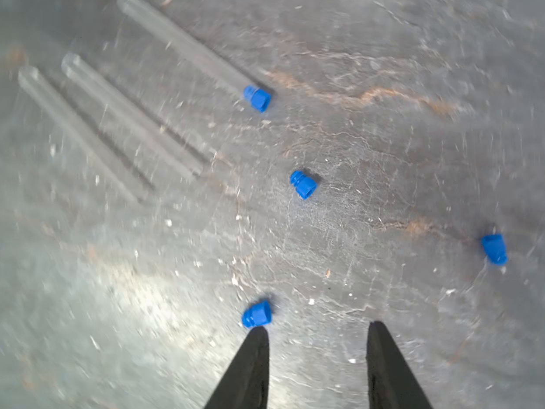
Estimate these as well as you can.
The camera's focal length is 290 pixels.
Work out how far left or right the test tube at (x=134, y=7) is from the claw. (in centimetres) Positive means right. -16.3
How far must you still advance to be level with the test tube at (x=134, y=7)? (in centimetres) 23.7
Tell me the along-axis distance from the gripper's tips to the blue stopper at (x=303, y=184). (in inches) 5.9
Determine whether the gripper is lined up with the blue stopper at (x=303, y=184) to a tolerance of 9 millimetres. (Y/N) N.
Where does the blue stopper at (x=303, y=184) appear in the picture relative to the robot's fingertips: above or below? Above.
